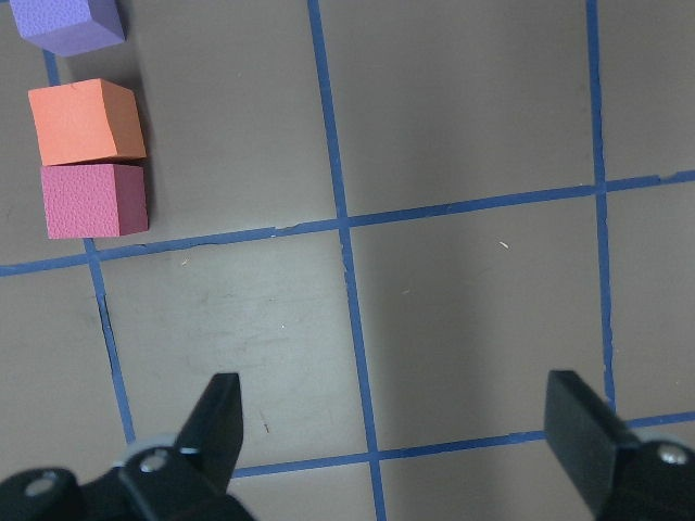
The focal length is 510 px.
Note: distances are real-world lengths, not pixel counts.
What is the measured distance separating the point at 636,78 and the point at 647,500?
46.8 centimetres

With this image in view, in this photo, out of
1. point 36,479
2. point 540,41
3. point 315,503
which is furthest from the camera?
point 315,503

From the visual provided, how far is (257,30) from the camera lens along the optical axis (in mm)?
447

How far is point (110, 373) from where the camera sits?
49.9 centimetres

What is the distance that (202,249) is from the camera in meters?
0.479

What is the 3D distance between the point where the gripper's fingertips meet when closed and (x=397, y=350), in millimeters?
339

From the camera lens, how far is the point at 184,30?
1.469 ft

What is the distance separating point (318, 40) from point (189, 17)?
0.378 ft

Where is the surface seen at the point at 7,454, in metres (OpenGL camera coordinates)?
(-0.356, -0.199, -0.513)

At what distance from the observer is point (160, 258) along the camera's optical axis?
480 mm

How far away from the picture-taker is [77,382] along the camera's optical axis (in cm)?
50.0

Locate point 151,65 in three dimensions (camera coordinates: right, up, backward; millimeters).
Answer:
(-183, 173, -453)

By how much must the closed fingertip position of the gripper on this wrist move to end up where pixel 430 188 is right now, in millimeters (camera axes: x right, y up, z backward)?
(57, 104, -309)

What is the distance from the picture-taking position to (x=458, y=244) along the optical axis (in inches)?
18.77

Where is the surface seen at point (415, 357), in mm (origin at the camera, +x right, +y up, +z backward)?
(57, -96, -495)

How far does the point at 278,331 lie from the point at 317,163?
16.5 centimetres

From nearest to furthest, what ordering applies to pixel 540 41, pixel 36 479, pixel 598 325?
pixel 36 479
pixel 540 41
pixel 598 325

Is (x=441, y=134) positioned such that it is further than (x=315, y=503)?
No

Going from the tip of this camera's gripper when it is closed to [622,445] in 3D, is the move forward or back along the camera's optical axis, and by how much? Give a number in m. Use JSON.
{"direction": "back", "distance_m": 0.052}

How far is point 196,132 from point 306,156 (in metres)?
0.103

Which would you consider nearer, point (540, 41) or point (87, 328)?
point (540, 41)

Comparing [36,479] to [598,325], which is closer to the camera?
[36,479]

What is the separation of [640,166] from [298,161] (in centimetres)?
31.4

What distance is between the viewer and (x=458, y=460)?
1.681 feet

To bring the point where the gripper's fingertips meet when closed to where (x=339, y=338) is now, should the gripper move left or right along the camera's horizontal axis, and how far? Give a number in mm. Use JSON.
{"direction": "left", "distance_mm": 28}

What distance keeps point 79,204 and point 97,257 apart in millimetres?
81

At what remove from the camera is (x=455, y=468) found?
514 millimetres
